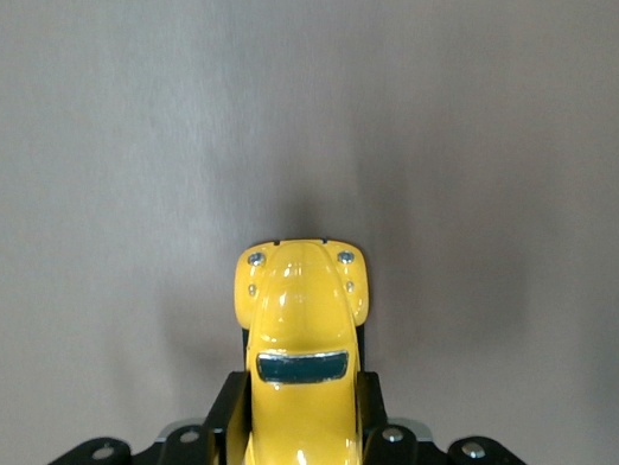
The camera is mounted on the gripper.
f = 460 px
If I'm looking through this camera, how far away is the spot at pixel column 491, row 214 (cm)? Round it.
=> 17 centimetres
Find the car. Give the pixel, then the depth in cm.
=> column 300, row 373, 15 centimetres
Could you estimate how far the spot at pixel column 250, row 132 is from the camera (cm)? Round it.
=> 17 centimetres
